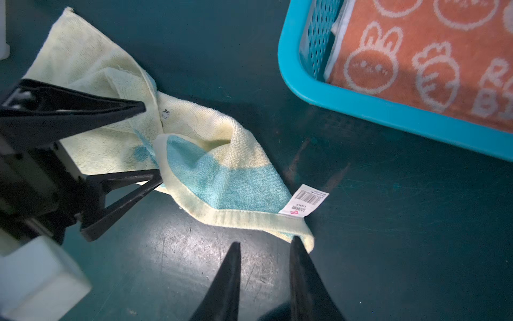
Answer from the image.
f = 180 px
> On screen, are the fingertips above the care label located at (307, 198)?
No
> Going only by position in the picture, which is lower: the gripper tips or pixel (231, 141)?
The gripper tips
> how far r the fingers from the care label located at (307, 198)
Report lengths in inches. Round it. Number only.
4
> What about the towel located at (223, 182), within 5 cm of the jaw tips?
No
